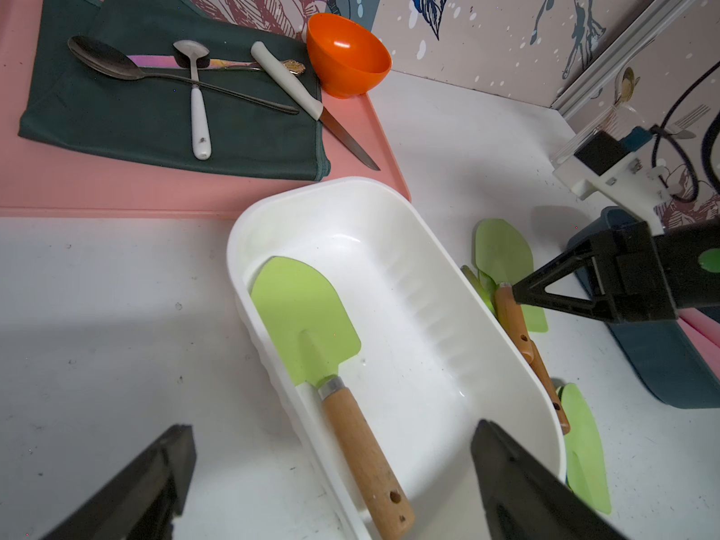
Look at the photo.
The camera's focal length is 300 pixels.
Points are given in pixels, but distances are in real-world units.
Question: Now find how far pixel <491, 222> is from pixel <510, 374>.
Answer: Estimated: 22.3 cm.

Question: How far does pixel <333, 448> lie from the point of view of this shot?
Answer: Close to 20.8 cm.

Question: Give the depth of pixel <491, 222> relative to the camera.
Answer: I'd say 41.1 cm.

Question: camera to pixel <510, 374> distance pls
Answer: Somewhere near 24.1 cm.

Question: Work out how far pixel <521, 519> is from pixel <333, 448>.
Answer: About 15.2 cm, straight-line.

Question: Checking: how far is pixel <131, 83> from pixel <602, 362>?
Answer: roughly 57.8 cm

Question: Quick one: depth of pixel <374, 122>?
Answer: Close to 40.0 cm.

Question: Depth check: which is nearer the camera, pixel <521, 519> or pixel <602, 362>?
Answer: pixel <521, 519>

